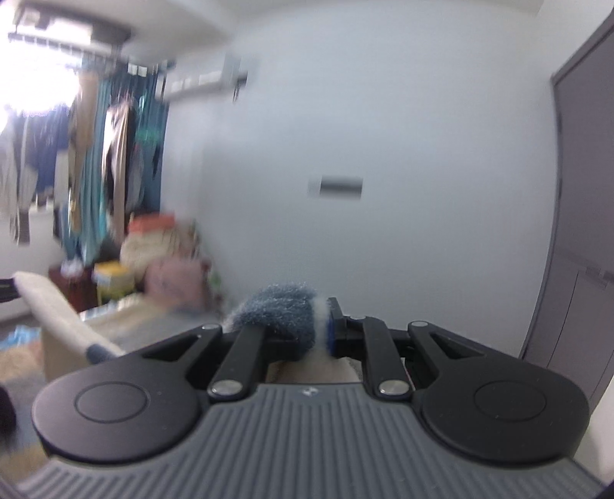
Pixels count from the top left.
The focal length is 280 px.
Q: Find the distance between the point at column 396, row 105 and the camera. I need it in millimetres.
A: 1599 millimetres
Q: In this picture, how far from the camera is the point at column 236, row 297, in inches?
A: 88.2 inches
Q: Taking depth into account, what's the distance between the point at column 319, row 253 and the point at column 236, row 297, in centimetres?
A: 83.4 centimetres
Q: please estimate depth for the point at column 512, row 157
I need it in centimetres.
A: 137.6 centimetres
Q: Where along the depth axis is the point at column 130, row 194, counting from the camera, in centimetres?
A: 170.5 centimetres
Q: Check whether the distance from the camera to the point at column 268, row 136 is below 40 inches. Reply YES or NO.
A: NO
